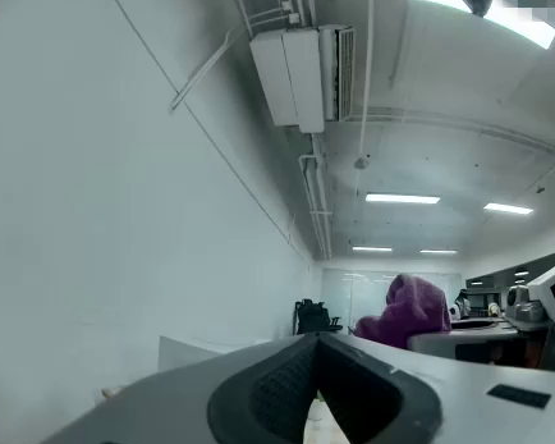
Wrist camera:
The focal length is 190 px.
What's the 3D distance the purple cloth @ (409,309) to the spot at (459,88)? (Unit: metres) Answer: 2.718 metres
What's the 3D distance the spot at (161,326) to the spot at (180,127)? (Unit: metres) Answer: 1.076 metres
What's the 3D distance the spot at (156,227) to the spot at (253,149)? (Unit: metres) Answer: 1.360 metres
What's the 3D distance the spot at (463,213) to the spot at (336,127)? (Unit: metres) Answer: 4.068 metres
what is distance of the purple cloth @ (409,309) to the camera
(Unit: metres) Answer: 0.139 metres
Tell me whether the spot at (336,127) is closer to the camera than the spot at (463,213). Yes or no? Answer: Yes
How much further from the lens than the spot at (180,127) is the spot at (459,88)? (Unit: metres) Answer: 0.317 metres
